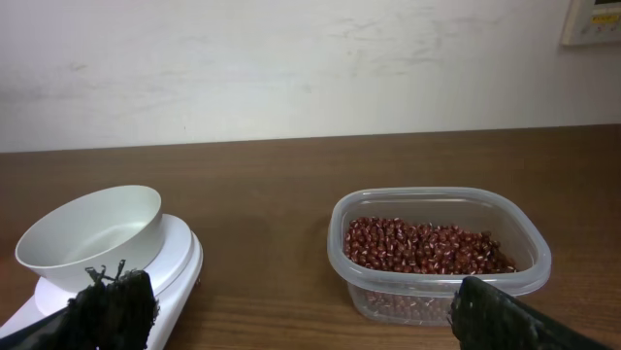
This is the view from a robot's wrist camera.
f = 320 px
Which lateral direction decreases the gripper's distance from the bowl at (102, 229)? Left.
Considering only horizontal position, should the scale at (173, 268) be moved right or left to be centred in the frame? Right.
After the gripper moves 13 centimeters in its pointing direction, are the fingertips beyond the point level with the bowl at (102, 229)? Write 1 for yes and 0 for no. 0
